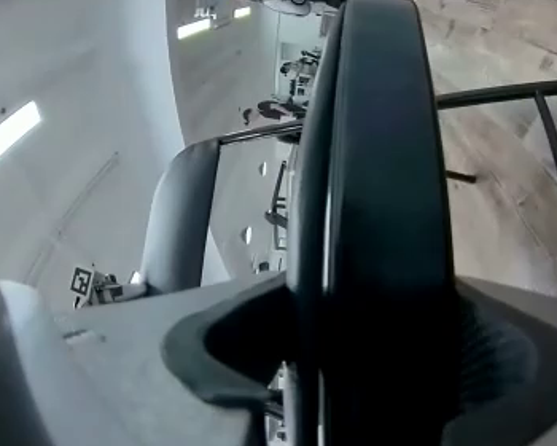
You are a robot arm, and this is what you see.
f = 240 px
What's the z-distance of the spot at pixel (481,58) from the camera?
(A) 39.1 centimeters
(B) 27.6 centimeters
(A) 39.1 centimeters
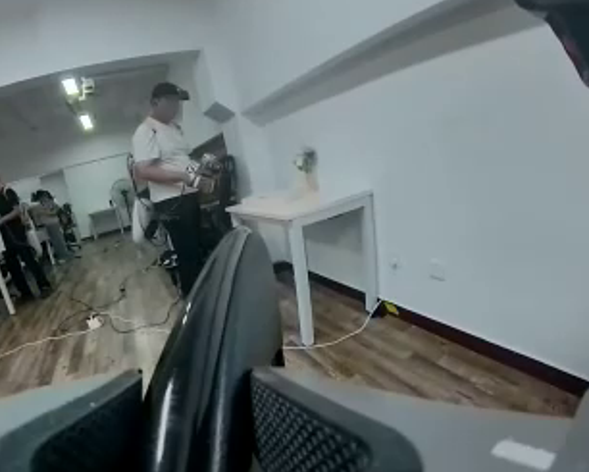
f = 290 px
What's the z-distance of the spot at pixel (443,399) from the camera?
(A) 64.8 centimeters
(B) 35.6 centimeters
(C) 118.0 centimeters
(C) 118.0 centimeters
